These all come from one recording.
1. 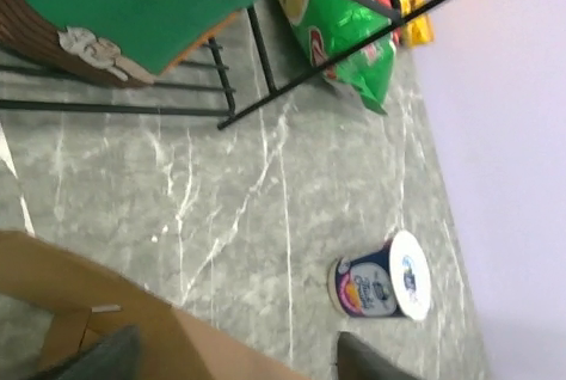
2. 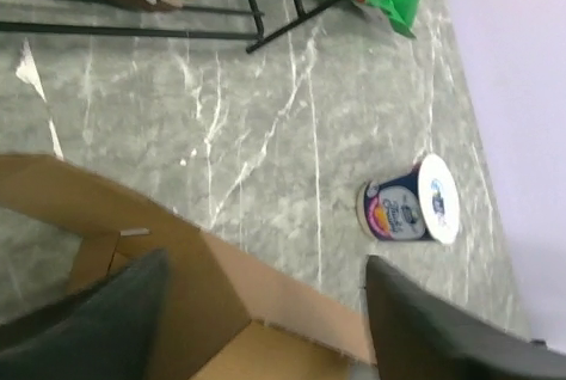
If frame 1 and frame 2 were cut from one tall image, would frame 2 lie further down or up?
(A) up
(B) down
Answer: B
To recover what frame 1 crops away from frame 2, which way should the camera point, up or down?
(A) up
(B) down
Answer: B
